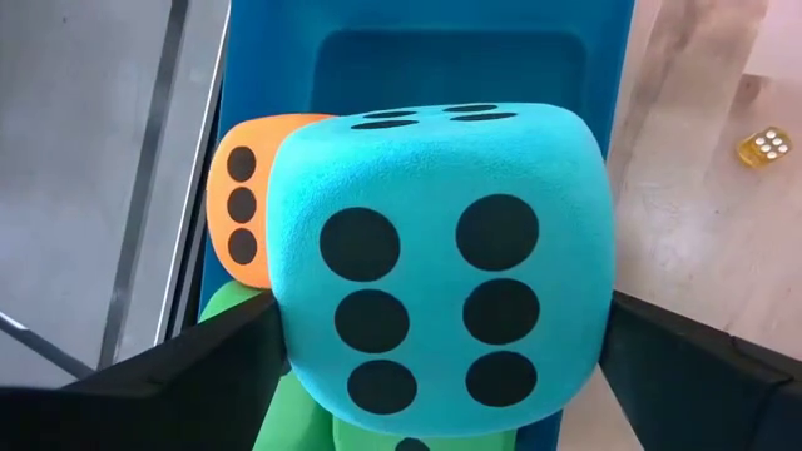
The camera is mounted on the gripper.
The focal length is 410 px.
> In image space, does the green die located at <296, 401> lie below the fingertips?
Yes
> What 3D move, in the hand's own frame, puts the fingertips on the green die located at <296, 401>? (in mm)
Left: 58 mm, down: 78 mm, forward: 46 mm
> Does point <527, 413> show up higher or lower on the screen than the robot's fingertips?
Lower
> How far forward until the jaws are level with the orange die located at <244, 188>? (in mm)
~83 mm
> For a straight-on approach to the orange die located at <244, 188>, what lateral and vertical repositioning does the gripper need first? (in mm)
Left: 83 mm, up: 10 mm
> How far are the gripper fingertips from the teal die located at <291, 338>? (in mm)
~40 mm
